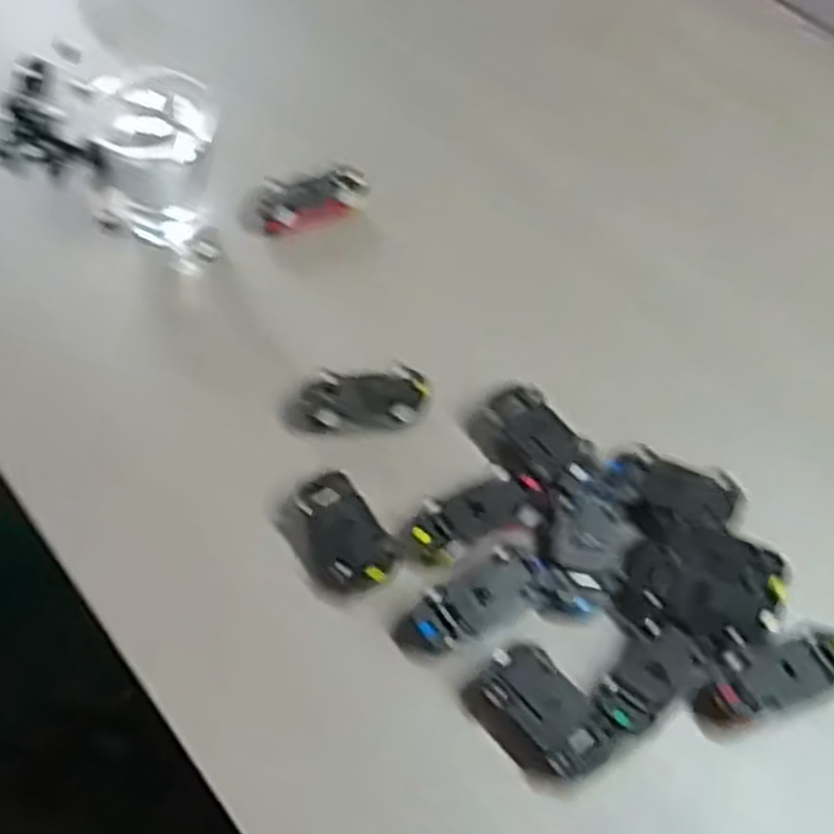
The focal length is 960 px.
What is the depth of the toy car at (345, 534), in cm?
46.2
